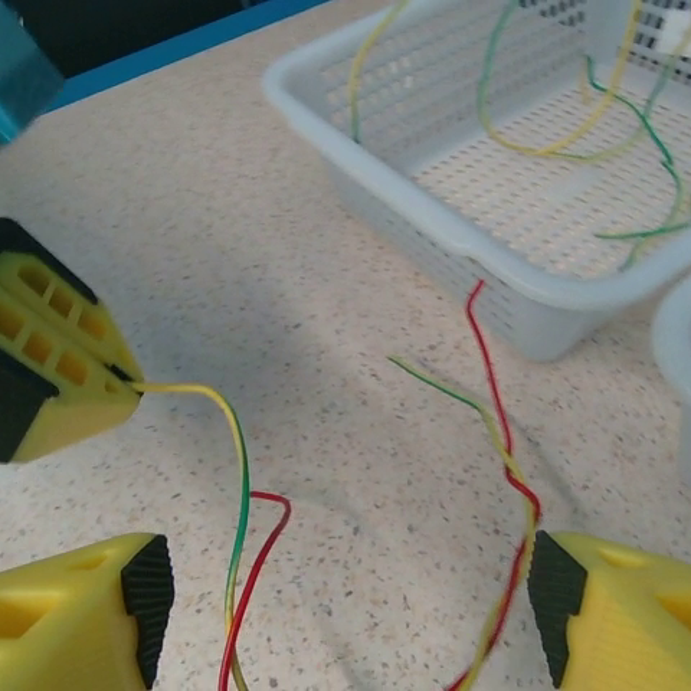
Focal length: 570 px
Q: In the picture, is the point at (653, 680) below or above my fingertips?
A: Below
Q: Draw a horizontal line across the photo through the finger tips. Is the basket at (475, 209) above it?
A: Yep
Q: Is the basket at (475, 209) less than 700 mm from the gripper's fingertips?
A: Yep
